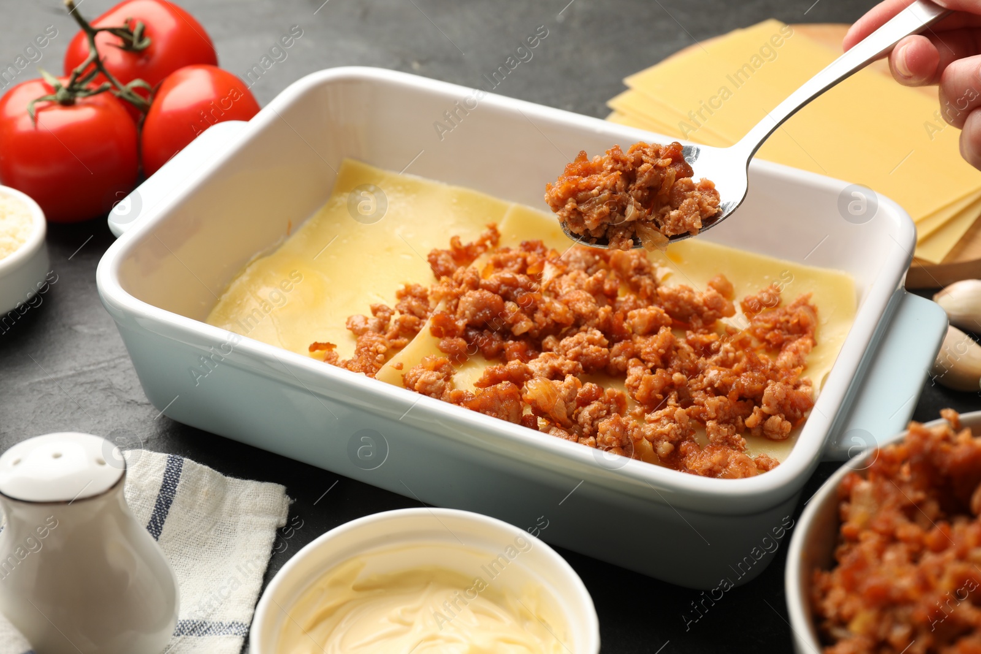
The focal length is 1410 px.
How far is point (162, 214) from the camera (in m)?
0.55
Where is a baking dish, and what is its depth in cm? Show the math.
Location: (450, 438)
Opposite edges: (115, 244), (904, 415)
Apparent size = √((904 - 115)² + (415 - 244)²) = 807 px
True size ≈ 29.5 cm
Distance = focal length × true size / apparent size = 1410 × 29.5 / 807 = 51.5 cm
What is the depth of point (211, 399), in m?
0.52
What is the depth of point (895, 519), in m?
0.39
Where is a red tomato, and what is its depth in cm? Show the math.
Location: (191, 110)
Opposite edges: (142, 145), (238, 78)
Apparent size = √((238 - 142)² + (145 - 78)²) = 117 px
True size ≈ 5.4 cm
Distance = focal length × true size / apparent size = 1410 × 5.4 / 117 = 65.1 cm
